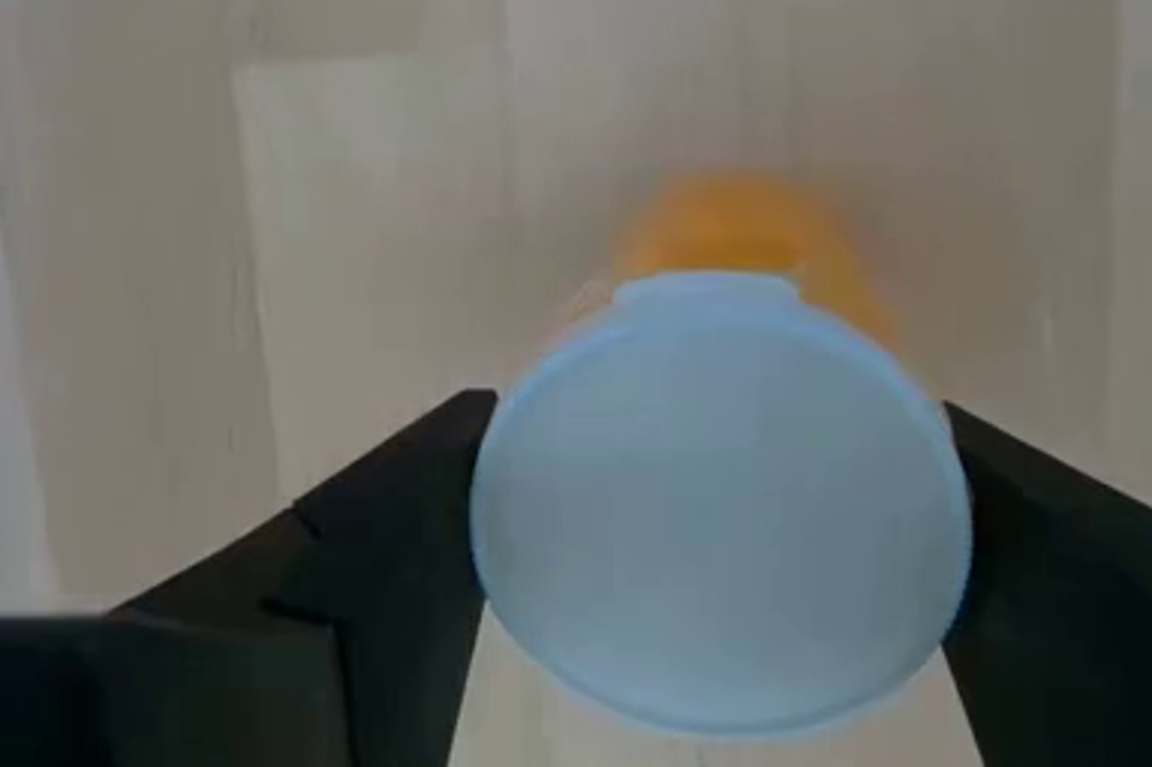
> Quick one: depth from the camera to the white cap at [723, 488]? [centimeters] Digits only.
8.5
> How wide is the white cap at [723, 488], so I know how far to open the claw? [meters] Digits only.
0.043
